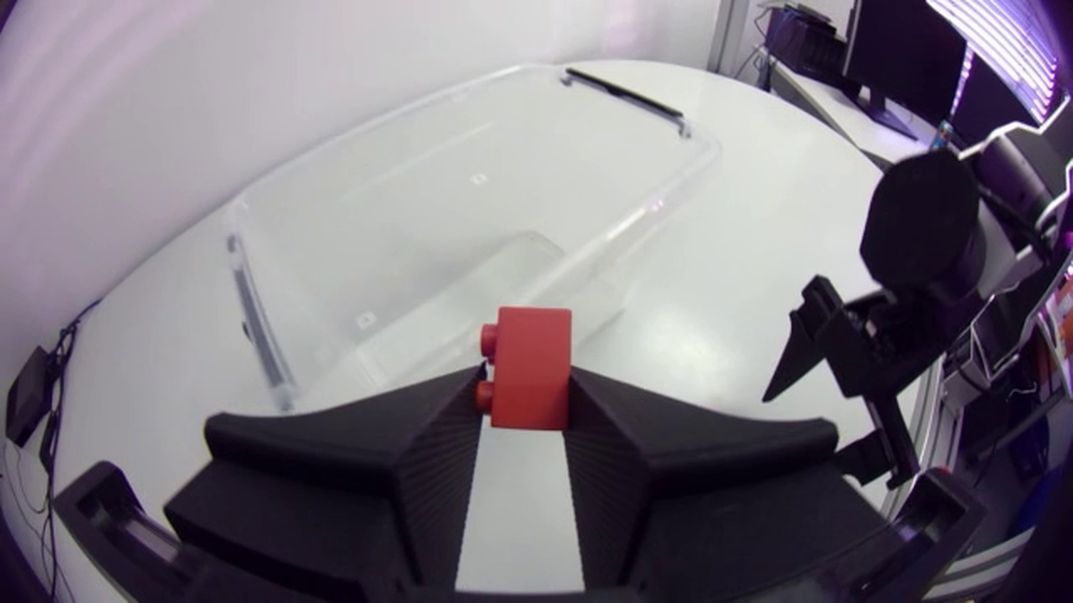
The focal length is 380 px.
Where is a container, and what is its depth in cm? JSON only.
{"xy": [470, 176], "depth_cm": 31.3}
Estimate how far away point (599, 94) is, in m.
0.268
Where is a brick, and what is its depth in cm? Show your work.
Pixel: (535, 349)
Opposite edges: (520, 429), (526, 307)
Span in pixels = √((526 − 520)² + (429 − 307)²) = 122 px
Real span ≈ 3.4 cm
Depth = focal length × real span / span in pixels = 380 × 3.4 / 122 = 10.6 cm
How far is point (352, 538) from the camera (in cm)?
3.2
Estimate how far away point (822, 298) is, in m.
0.207
